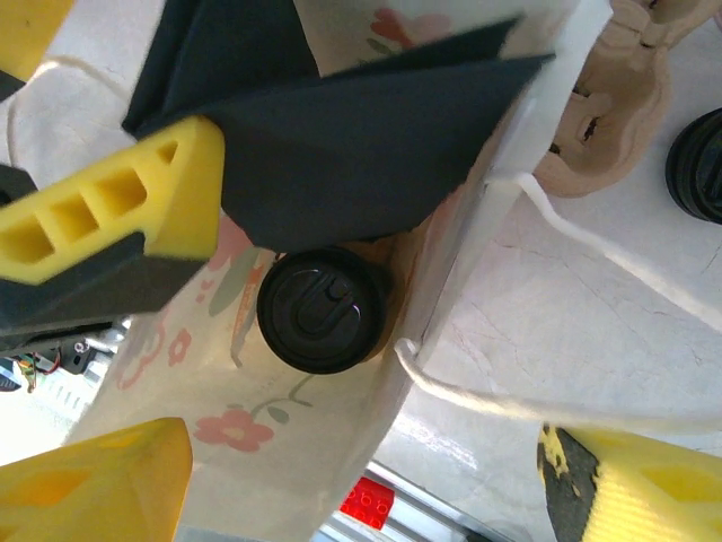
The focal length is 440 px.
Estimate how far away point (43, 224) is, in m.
0.10
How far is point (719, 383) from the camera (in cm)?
37.7
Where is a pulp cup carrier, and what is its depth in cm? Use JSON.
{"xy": [608, 103], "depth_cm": 33.2}
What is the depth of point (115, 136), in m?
0.44
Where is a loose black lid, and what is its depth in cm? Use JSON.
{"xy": [700, 165], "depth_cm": 33.4}
